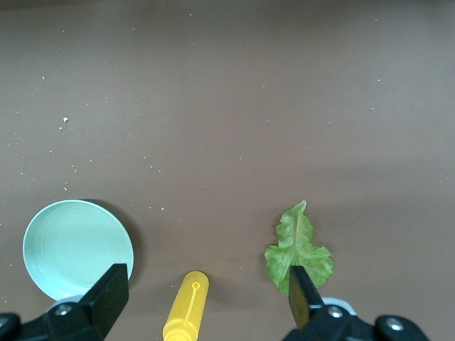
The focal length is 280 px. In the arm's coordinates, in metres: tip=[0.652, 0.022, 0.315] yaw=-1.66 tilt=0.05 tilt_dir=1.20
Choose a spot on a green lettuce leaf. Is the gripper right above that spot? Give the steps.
Green lettuce leaf: at (294, 250)
Going straight down, the gripper lands at: (230, 187)
Gap right in the picture ~ 0.110 m
Gap up in the picture ~ -0.111 m
Picture right, in the arm's axes = (cos(yaw), sin(yaw)) = (cos(-1.66), sin(-1.66)) = (-0.089, -0.996)
Picture up, in the arm's axes = (-sin(yaw), cos(yaw)) = (0.996, -0.089)
Move = gap right * picture right + gap up * picture up = 0.110 * (-0.089, -0.996) + (-0.111) * (0.996, -0.089) = (-0.120, -0.100) m
Target = tip + move = (0.652, 0.022) + (-0.120, -0.100) = (0.532, -0.078) m
Distance to move = sqrt((-0.120)**2 + (-0.100)**2) = 0.156 m
Lined up (within 0.02 m)? 0.156 >= 0.02, so no
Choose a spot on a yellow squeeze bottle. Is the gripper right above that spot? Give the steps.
Yellow squeeze bottle: at (182, 325)
Going straight down, the gripper lands at: (230, 187)
Gap right in the picture ~ -0.062 m
Gap up in the picture ~ -0.162 m
Picture right, in the arm's axes = (cos(yaw), sin(yaw)) = (cos(-1.66), sin(-1.66)) = (-0.089, -0.996)
Picture up, in the arm's axes = (-sin(yaw), cos(yaw)) = (0.996, -0.089)
Move = gap right * picture right + gap up * picture up = -0.062 * (-0.089, -0.996) + (-0.162) * (0.996, -0.089) = (-0.156, 0.076) m
Target = tip + move = (0.652, 0.022) + (-0.156, 0.076) = (0.496, 0.098) m
Distance to move = sqrt((-0.156)**2 + 0.076**2) = 0.174 m
Lined up (within 0.02 m)? 0.174 >= 0.02, so no
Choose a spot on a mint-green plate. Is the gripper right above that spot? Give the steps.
Mint-green plate: at (75, 238)
Going straight down, the gripper lands at: (230, 187)
Gap right in the picture ~ -0.283 m
Gap up in the picture ~ -0.091 m
Picture right, in the arm's axes = (cos(yaw), sin(yaw)) = (cos(-1.66), sin(-1.66)) = (-0.089, -0.996)
Picture up, in the arm's axes = (-sin(yaw), cos(yaw)) = (0.996, -0.089)
Move = gap right * picture right + gap up * picture up = -0.283 * (-0.089, -0.996) + (-0.091) * (0.996, -0.089) = (-0.065, 0.290) m
Target = tip + move = (0.652, 0.022) + (-0.065, 0.290) = (0.587, 0.312) m
Distance to move = sqrt((-0.065)**2 + 0.290**2) = 0.297 m
Lined up (within 0.02 m)? 0.297 >= 0.02, so no
